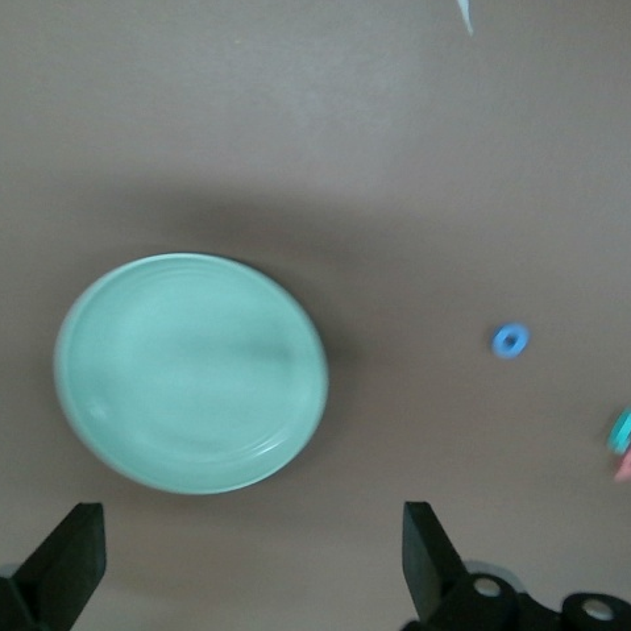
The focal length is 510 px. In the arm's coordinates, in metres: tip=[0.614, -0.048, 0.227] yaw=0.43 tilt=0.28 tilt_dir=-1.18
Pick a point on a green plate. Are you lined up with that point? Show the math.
Green plate: at (191, 370)
Spot straight below the gripper: (275, 298)
Gap right in the picture: about -0.067 m
Gap up in the picture: about -0.063 m
Picture right, in the arm's axes = (cos(yaw), sin(yaw)) = (cos(0.43), sin(0.43)) = (0.909, 0.417)
Picture up, in the arm's axes = (-sin(yaw), cos(yaw)) = (-0.417, 0.909)
Move = gap right * picture right + gap up * picture up = -0.067 * (0.909, 0.417) + (-0.063) * (-0.417, 0.909) = (-0.035, -0.085) m
New position = tip + move = (0.614, -0.048) + (-0.035, -0.085) = (0.579, -0.133) m
Length of the move = sqrt((-0.035)^2 + (-0.085)^2) = 0.092 m
Lined up (within 0.02 m)? 0.092 >= 0.02, so no
